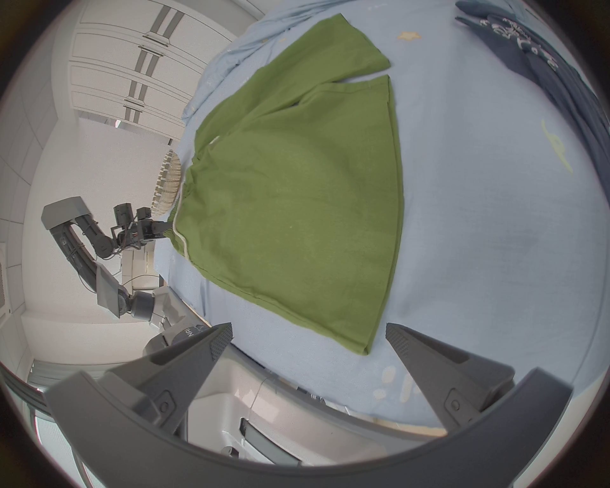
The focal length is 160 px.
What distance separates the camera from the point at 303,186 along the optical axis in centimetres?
14.8

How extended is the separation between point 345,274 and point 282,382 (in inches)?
6.02

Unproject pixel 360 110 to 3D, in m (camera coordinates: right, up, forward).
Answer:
(0.054, 0.127, 0.124)

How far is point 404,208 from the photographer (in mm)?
104

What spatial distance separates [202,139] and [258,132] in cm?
24.0

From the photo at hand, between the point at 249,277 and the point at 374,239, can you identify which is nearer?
the point at 374,239

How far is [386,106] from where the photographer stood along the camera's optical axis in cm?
10.9

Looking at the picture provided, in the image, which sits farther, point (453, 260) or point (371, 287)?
point (371, 287)

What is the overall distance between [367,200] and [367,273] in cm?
5.4

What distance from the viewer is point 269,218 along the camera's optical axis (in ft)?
0.573

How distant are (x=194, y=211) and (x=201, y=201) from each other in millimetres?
25

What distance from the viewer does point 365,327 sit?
11.2cm

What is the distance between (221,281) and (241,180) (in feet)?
0.484

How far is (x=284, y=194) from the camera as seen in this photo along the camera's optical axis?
163mm

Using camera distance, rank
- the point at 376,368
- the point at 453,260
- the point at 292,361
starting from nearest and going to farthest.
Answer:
the point at 453,260 → the point at 376,368 → the point at 292,361

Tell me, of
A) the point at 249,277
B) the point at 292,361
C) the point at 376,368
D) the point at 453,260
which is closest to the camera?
the point at 453,260

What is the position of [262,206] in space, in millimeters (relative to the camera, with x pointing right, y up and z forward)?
(-46, 43, 182)

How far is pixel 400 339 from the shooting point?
0.230ft

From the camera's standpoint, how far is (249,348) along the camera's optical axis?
0.194 m

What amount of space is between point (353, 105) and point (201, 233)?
0.280 meters

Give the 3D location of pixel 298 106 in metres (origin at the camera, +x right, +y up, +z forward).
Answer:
(-0.006, 0.164, 0.160)

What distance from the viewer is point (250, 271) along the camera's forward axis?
189 millimetres
